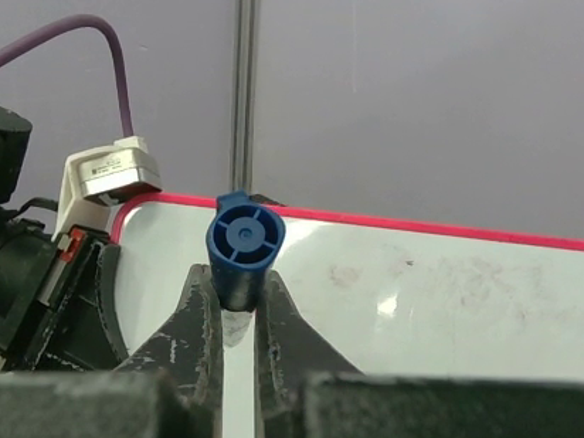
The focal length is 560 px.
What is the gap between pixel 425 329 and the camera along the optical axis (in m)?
0.323

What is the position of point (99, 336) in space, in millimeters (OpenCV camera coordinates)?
(-116, 71, 328)

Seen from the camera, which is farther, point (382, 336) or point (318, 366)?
point (382, 336)

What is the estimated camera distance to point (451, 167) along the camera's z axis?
0.757m

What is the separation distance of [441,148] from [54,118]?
542 millimetres

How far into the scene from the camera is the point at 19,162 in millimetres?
349

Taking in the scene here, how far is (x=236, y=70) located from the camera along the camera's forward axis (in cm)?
96.7

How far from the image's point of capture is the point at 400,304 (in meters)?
0.327

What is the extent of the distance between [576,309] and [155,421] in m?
0.323

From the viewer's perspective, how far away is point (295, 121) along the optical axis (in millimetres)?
940

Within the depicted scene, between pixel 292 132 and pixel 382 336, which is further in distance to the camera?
pixel 292 132

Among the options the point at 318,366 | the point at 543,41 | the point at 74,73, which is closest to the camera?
the point at 318,366

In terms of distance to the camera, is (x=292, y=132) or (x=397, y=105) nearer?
(x=397, y=105)

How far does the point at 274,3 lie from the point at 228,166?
299 mm

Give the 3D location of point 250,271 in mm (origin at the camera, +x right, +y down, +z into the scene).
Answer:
(-8, 10, 101)

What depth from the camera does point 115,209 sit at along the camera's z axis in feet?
1.277

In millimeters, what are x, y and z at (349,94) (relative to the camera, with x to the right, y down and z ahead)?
(85, -188, 844)

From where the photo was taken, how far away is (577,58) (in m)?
0.617

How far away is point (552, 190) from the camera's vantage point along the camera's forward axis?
673 mm

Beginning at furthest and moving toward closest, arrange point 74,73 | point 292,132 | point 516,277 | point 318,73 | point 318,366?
point 292,132
point 318,73
point 74,73
point 516,277
point 318,366

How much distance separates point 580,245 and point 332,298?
14.2cm

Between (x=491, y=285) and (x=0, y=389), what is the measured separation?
0.320 m

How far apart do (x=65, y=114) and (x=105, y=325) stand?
21.44 inches
